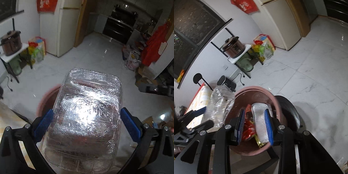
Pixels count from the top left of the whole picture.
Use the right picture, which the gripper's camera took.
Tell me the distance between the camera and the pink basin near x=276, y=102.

around 229 millimeters

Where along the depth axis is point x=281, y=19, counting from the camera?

around 886 millimeters

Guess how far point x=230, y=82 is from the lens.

around 1433 millimeters

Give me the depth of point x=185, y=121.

around 147 millimeters

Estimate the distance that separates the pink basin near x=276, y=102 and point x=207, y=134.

around 192 millimeters

